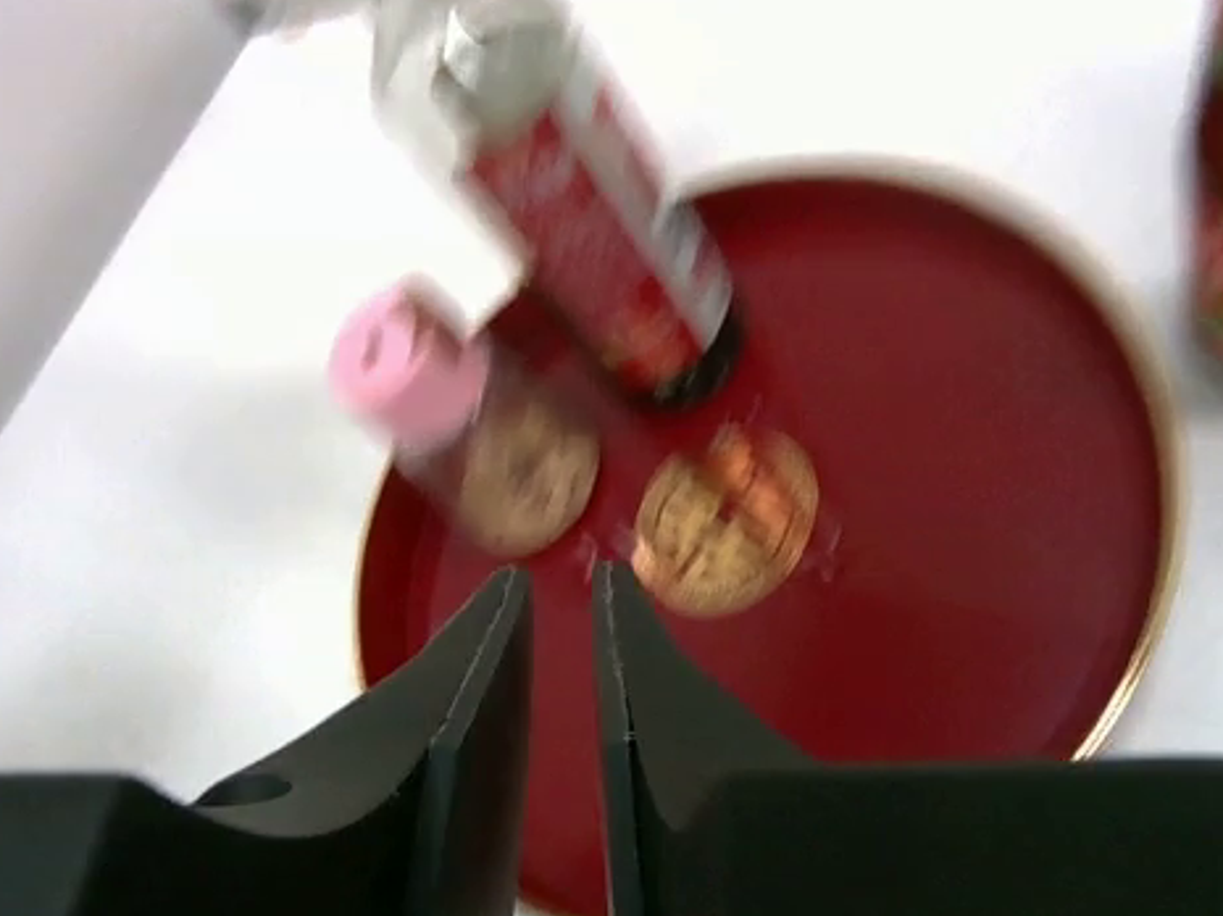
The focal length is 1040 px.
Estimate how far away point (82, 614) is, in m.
0.538
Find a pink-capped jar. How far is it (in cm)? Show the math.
Position in the image: (501, 456)
Endpoints: (347, 320), (575, 523)
Size in the image = √((575 - 347)² + (523 - 320)²) = 305 px
True size ≈ 11.8 cm
Depth = focal length × true size / size in the image = 1040 × 11.8 / 305 = 40.2 cm
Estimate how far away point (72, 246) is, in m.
0.772
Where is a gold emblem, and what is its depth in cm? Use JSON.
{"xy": [724, 530], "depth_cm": 38.3}
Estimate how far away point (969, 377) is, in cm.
36.9
